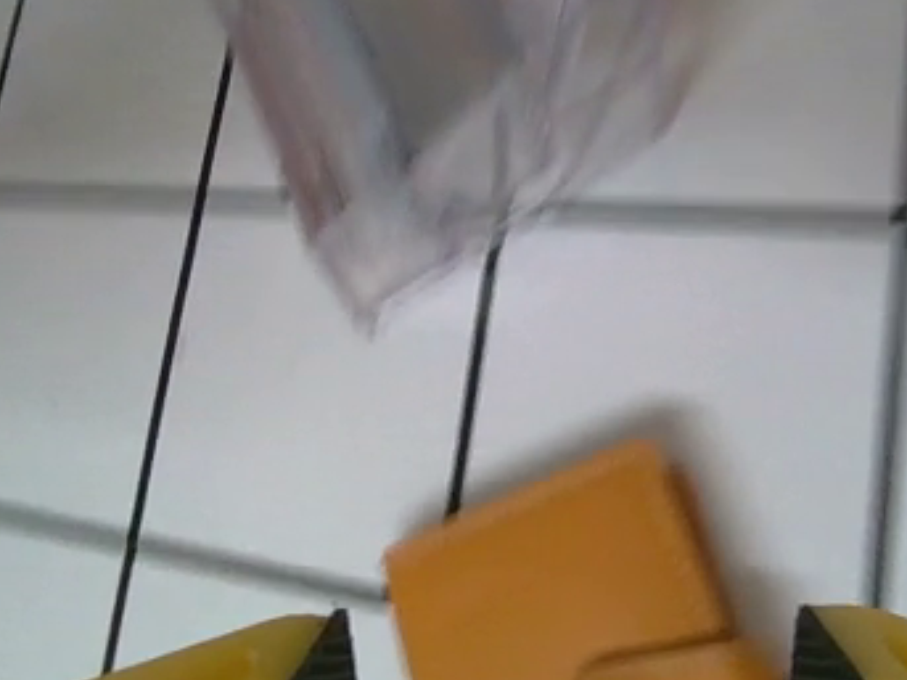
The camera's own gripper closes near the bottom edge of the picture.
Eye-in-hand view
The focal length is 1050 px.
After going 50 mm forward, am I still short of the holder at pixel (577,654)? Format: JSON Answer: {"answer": true}
